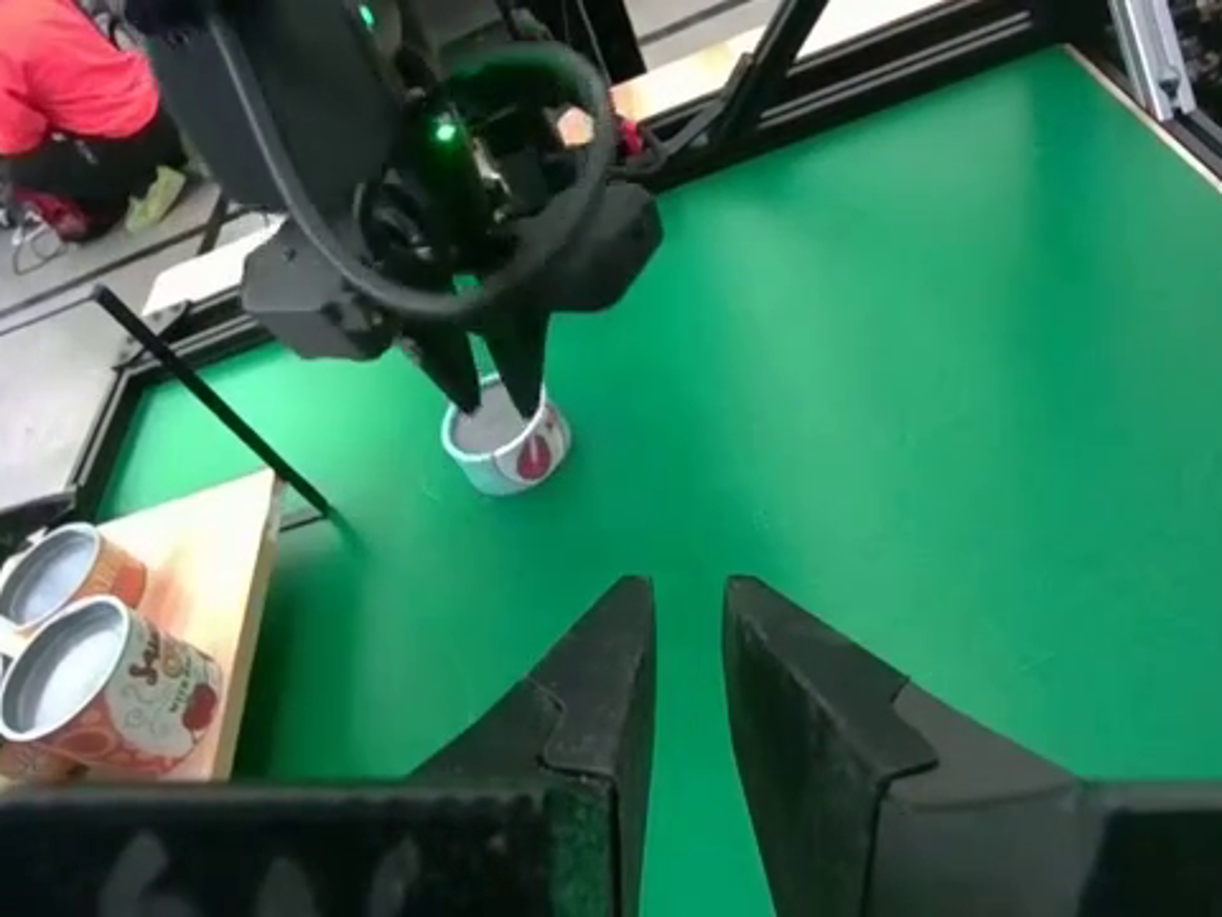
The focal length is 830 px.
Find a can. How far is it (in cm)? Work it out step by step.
Location: (110, 689)
Opposite edges: (28, 648), (192, 750)
Apparent span = √((192 − 28)² + (750 − 648)²) = 193 px
Physical span ≈ 8.3 cm
Distance = focal length × physical span / apparent span = 830 × 8.3 / 193 = 35.7 cm
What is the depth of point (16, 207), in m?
3.460
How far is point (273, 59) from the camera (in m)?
0.218
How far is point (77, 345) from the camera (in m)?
2.697
